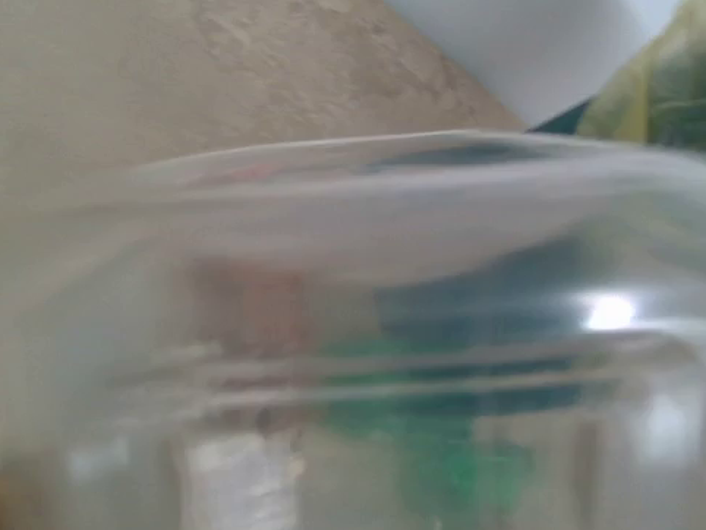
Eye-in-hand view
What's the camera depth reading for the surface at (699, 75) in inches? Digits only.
11.5

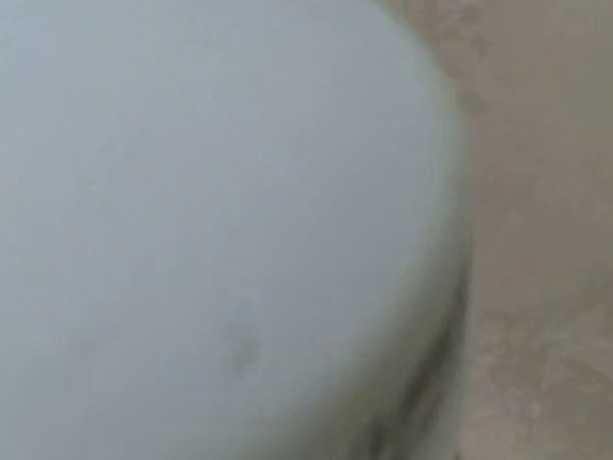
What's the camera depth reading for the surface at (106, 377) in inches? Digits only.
2.2

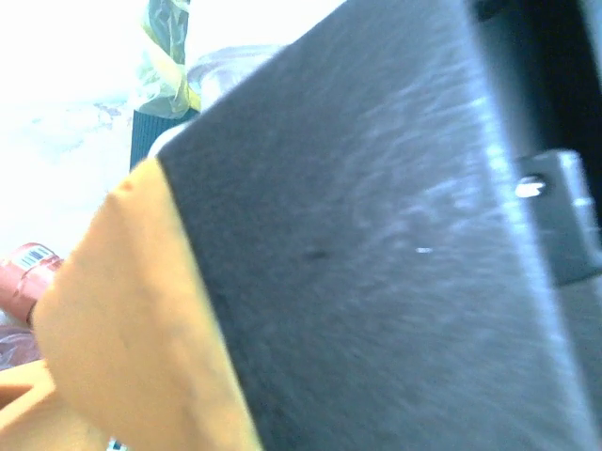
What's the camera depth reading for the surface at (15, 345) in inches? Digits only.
8.3

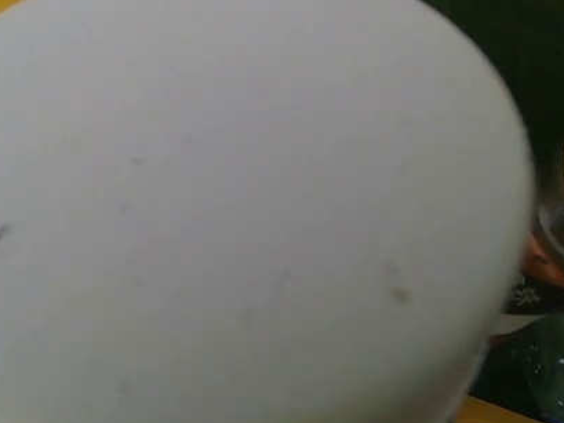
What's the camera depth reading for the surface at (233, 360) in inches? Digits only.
1.8

